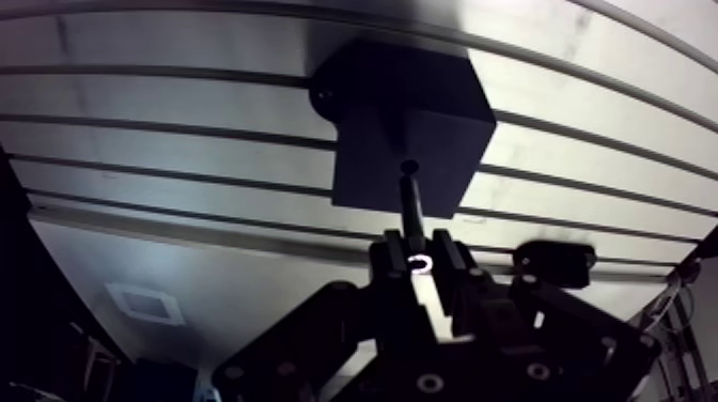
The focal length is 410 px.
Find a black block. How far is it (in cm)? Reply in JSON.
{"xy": [406, 117], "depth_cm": 19.1}
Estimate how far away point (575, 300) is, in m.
0.115
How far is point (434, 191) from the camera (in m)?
0.226
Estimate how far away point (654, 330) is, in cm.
152.4
